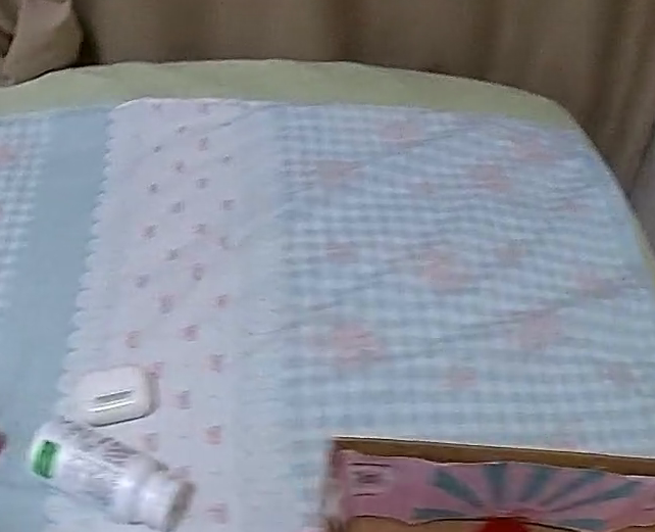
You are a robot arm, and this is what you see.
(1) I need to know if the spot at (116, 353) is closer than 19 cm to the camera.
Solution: no
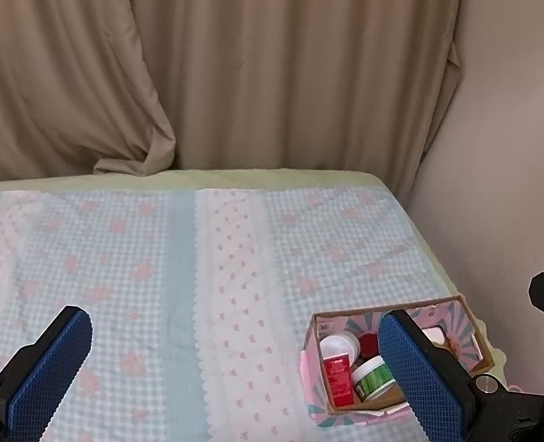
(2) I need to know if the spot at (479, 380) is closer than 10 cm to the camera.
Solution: yes
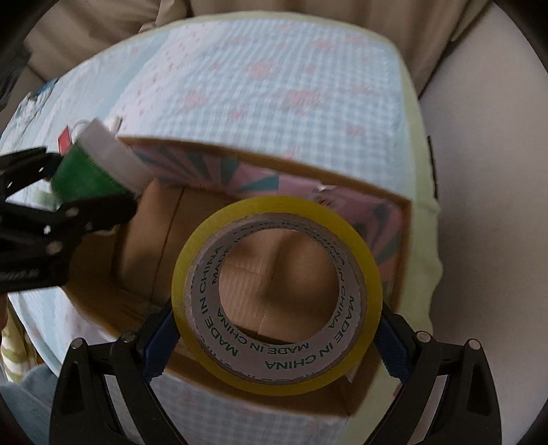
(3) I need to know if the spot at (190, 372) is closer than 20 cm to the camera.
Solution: yes
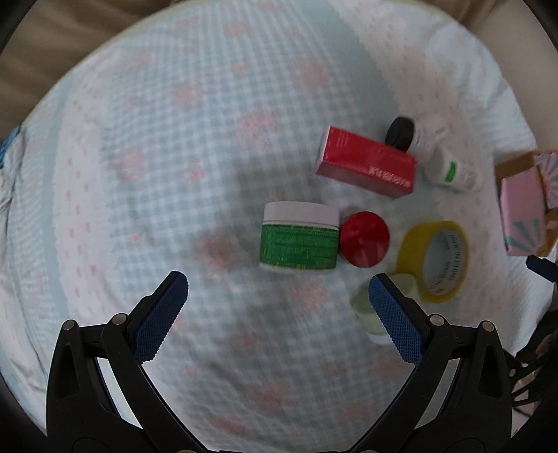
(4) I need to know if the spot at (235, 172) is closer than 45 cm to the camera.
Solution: yes
